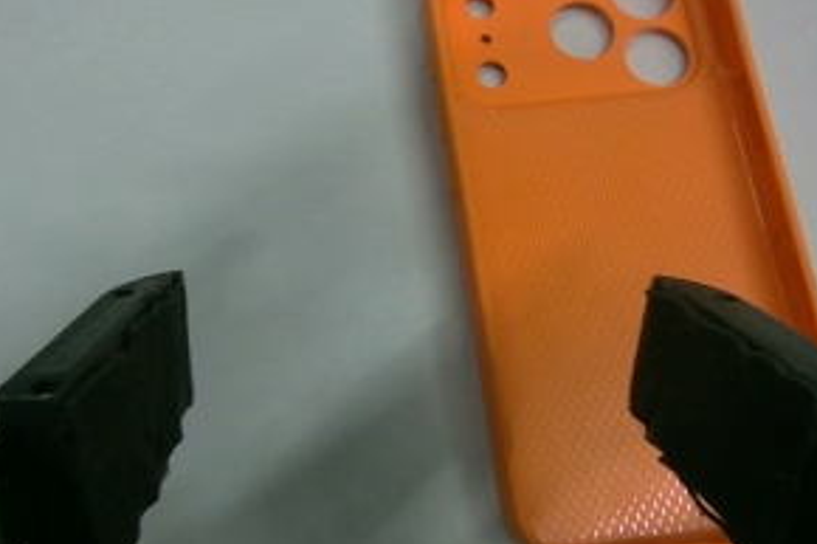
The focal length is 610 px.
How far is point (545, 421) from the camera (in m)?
0.133
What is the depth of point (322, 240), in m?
0.146
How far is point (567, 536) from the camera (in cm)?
12.8
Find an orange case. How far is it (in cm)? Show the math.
Position in the image: (621, 184)
Opposite edges: (469, 271), (795, 221)
Apparent span = sqrt((795 - 469)^2 + (271 - 221)^2) = 330 px
Real span: about 7.6 cm
Distance = focal length * real span / apparent span = 610 * 7.6 / 330 = 14.0 cm
